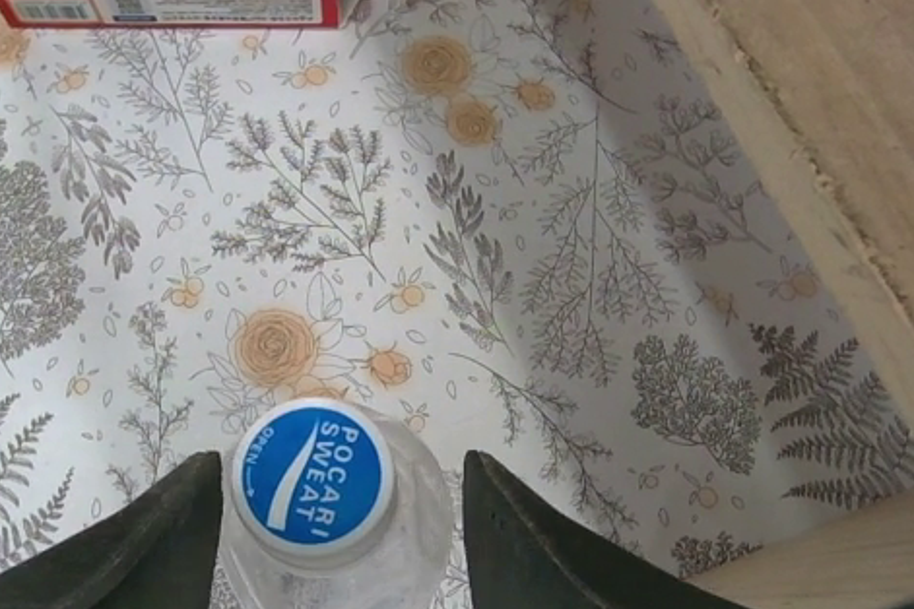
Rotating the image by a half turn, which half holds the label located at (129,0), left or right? Right
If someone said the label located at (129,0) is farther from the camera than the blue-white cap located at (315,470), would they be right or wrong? Right
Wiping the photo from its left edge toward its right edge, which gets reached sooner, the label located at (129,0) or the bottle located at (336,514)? The label
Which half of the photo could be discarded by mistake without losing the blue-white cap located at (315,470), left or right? Right
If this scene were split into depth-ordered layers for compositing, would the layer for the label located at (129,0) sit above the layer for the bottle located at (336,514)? No
